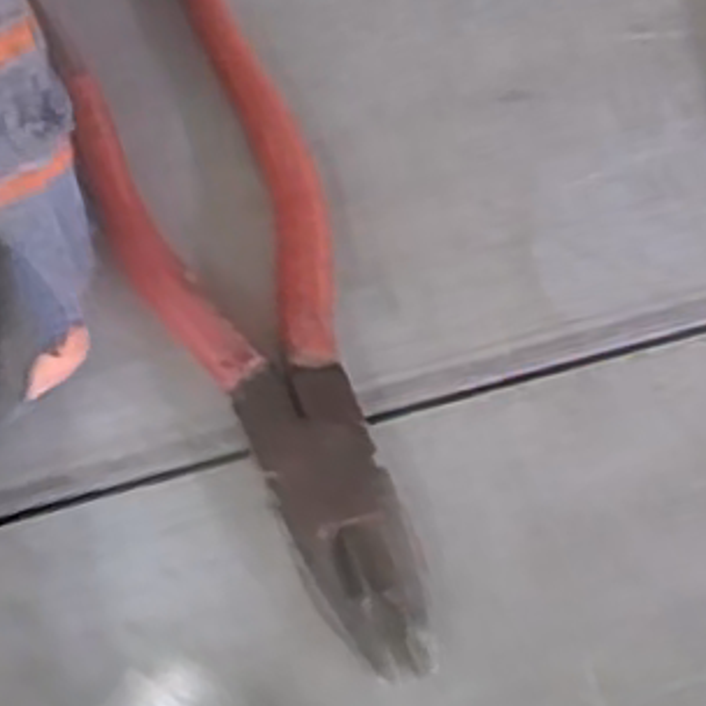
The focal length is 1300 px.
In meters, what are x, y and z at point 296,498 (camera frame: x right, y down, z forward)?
(-0.014, 0.034, 0.306)

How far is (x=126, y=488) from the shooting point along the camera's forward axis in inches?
12.35

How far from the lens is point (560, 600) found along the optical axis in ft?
1.051

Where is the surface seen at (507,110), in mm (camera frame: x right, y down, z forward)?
(41, -65, 348)

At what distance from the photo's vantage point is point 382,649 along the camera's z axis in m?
0.303

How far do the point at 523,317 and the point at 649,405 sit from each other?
0.123 ft

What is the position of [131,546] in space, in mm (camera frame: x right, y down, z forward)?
(-53, 46, 311)

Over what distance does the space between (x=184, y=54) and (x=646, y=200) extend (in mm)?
128

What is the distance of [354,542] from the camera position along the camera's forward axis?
30.7 centimetres

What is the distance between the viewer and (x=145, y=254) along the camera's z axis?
315mm

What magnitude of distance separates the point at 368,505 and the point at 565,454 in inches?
2.14

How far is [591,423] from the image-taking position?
331mm

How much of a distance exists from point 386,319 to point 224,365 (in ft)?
0.148

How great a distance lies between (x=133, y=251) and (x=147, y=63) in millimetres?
57

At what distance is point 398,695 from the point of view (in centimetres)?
31.0

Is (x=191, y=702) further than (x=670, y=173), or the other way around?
(x=670, y=173)

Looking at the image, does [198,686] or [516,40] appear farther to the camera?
[516,40]

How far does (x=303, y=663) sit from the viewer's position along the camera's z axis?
31.1cm

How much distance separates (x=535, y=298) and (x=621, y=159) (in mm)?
46

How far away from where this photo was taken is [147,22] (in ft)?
1.119
